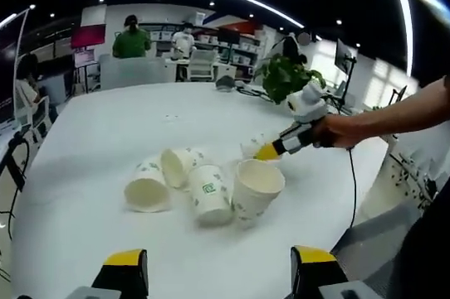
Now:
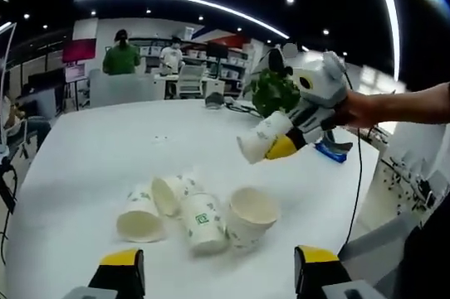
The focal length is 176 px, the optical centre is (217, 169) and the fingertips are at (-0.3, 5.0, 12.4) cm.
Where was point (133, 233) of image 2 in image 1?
[140, 203]
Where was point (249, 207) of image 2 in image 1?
[255, 176]
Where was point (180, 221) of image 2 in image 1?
[187, 193]
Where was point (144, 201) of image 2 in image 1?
[152, 171]
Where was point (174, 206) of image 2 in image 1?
[182, 179]
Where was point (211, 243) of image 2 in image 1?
[217, 213]
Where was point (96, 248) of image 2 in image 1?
[104, 217]
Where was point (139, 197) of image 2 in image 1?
[148, 167]
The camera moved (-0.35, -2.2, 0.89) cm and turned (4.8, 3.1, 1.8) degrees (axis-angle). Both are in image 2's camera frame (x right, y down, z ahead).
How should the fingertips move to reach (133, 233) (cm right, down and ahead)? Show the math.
Same point in image 1: (140, 203)
Lens distortion: too large to triangulate
Depth ≈ 24.4 cm
Right of the camera ≈ -13.5 cm
Down from the camera ≈ 10.3 cm
From the fingertips = (right, down, depth) - fingertips = (-13.5, 10.3, 24.4) - (-0.3, 5.0, 12.4) = (-13.2, 5.3, 12.0) cm
If I closed now, would that point be between the fingertips? no
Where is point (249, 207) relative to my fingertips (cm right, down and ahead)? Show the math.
Same point in image 1: (255, 176)
Lens distortion: small
Without the rotation = (255, 176) rotated by (-4.8, -3.1, -1.8) degrees = (246, 190)
Parallax in y = 190 - 207 = -17 px
Pixels from centre = 190 - 169 = 21 px
Depth = (focal length * move down - pixels from centre * move ahead) / parallax = (176 * (-2.2) - 21 * 0.89) / (-17) = (-387.2 - 18.69) / (-17) = -405.89 / (-17) = 23.9 cm
Right of the camera ≈ 4.4 cm
Down from the camera ≈ 5.3 cm
From the fingertips = (right, down, depth) - fingertips = (4.4, 5.3, 23.9) - (-0.3, 5.0, 12.4) = (4.7, 0.3, 11.5) cm
If I closed now, would that point be between the fingertips? no
